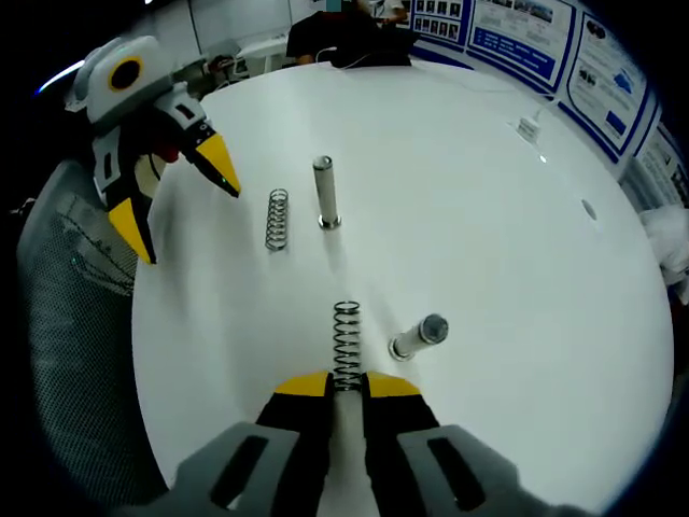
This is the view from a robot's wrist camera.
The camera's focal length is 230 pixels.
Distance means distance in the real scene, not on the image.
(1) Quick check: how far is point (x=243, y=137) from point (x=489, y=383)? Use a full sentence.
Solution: The actual distance between point (x=243, y=137) and point (x=489, y=383) is close to 359 millimetres.
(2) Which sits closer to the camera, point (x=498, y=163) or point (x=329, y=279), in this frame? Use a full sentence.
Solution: Measured from the camera, the closer of point (x=498, y=163) and point (x=329, y=279) is point (x=329, y=279).
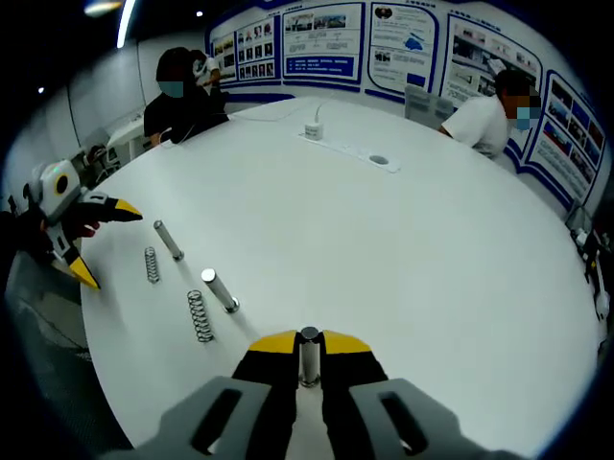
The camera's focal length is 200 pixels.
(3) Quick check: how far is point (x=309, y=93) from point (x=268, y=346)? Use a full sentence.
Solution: The actual distance between point (x=309, y=93) and point (x=268, y=346) is close to 2706 millimetres.
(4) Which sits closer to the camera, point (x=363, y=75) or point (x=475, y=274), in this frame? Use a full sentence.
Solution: Measured from the camera, the closer of point (x=363, y=75) and point (x=475, y=274) is point (x=475, y=274).
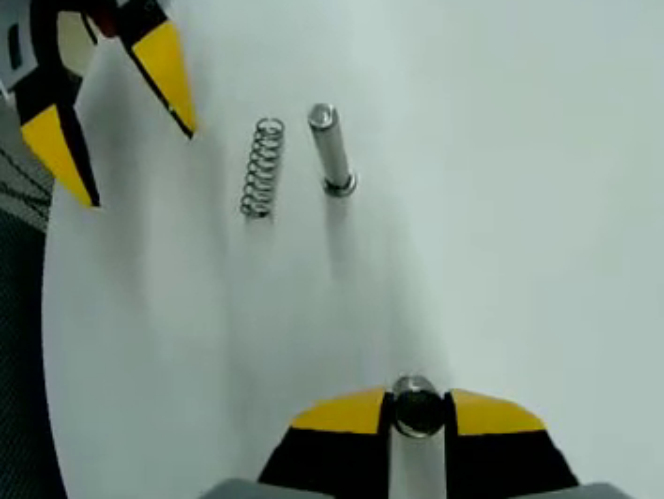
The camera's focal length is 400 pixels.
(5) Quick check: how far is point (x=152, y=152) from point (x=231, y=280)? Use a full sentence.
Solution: The actual distance between point (x=152, y=152) and point (x=231, y=280) is close to 99 millimetres.
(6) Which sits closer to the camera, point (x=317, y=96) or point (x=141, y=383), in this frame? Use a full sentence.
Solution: Measured from the camera, the closer of point (x=317, y=96) and point (x=141, y=383) is point (x=141, y=383).
